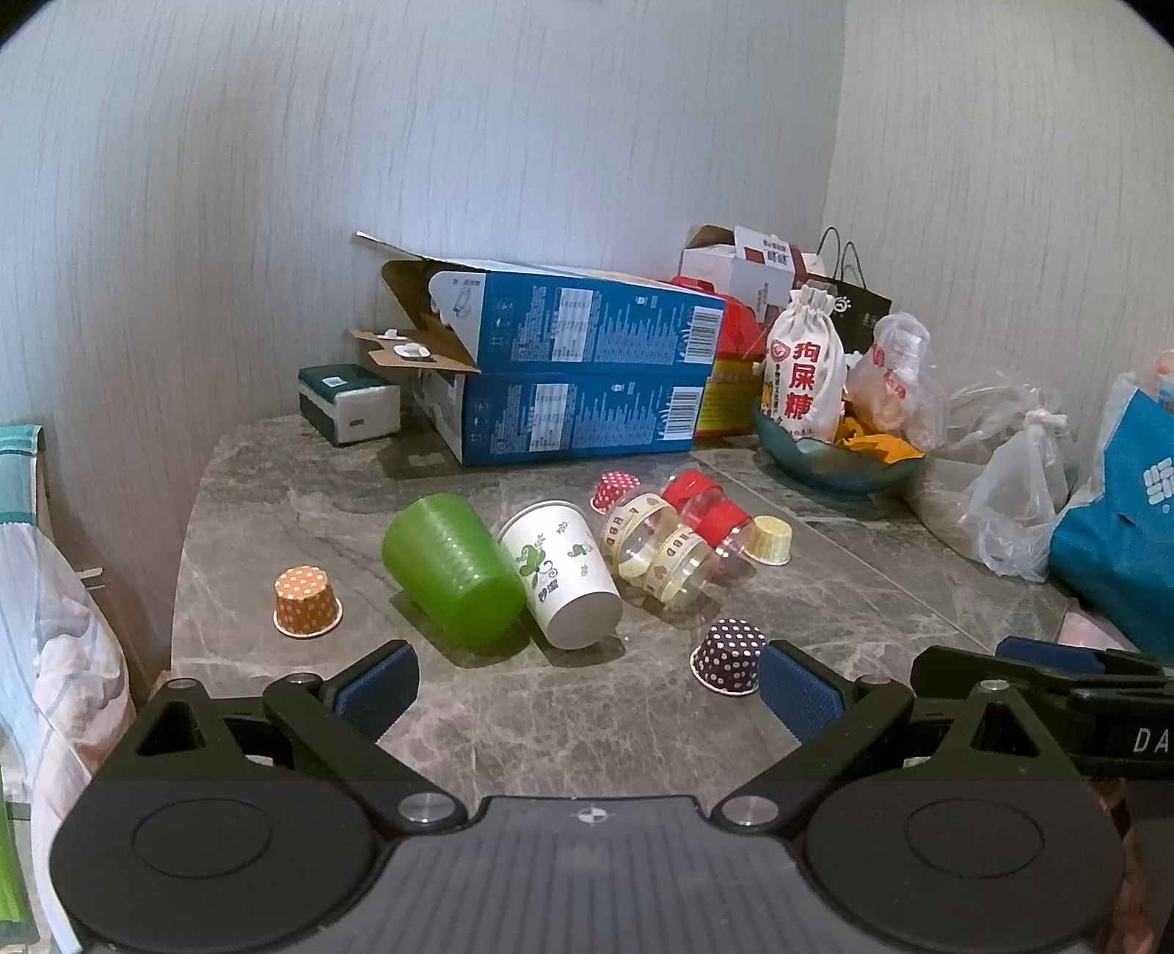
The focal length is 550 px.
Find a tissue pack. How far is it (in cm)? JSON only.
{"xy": [349, 404], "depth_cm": 55.0}
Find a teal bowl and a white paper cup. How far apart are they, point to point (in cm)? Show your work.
Teal bowl: pixel (828, 456), depth ≈ 56.9 cm
White paper cup: pixel (562, 584), depth ≈ 31.5 cm
Difference in the image plane ≈ 30.6 cm
Depth difference = 56.9 - 31.5 = 25.4 cm
Distance = sqrt(difference in the image plane^2 + depth difference^2) = sqrt(30.6^2 + 25.4^2) = 39.8 cm
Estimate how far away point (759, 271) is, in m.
0.793
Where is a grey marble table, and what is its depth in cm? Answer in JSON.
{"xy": [514, 720], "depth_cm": 28.2}
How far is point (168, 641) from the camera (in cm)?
66.1
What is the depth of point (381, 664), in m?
0.115
